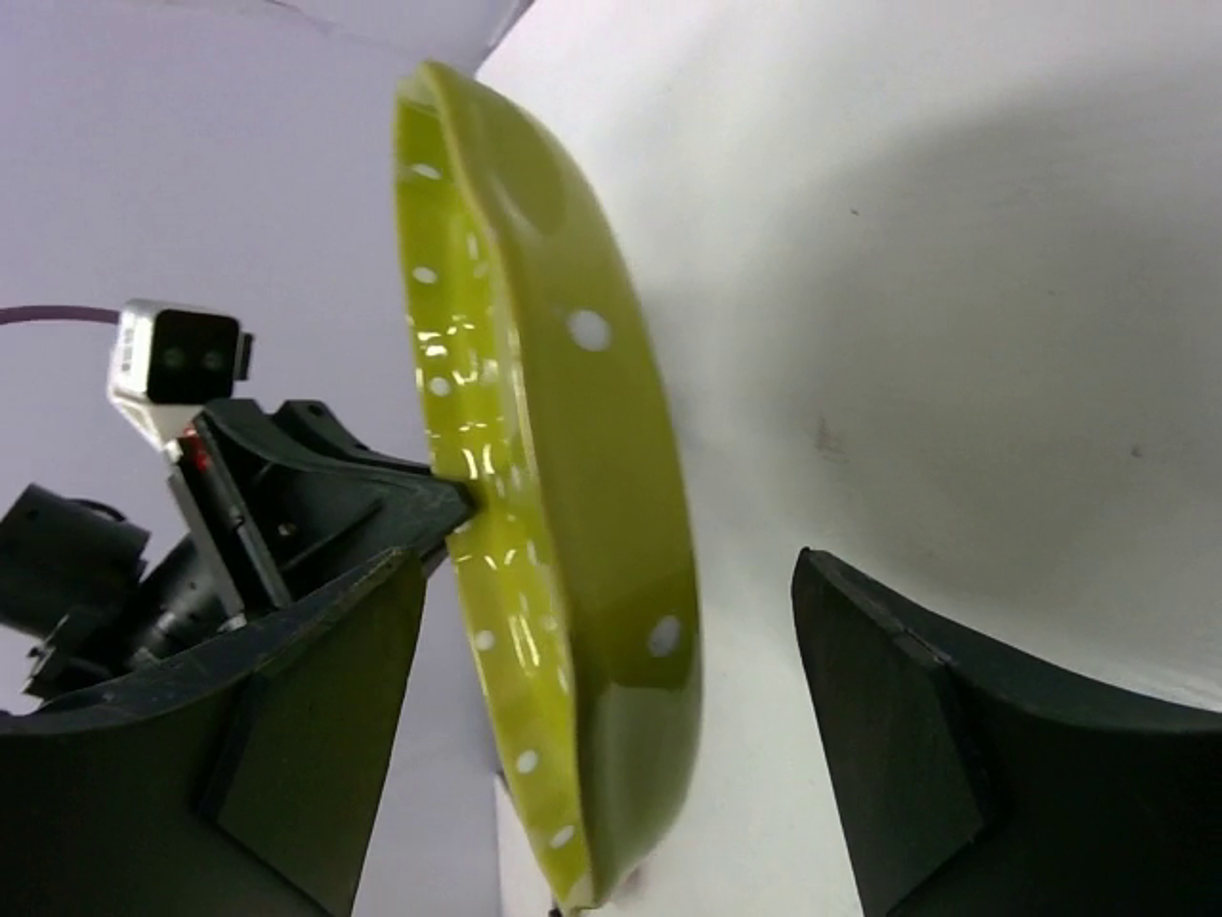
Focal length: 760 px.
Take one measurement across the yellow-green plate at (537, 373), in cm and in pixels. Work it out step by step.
Actual size ≈ 14.1 cm
Edges: (479, 84), (635, 863)
Apparent size = √((635 − 479)² + (863 − 84)²) = 794 px
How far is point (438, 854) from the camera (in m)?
0.82
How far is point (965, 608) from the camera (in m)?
0.22
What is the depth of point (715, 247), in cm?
33.2
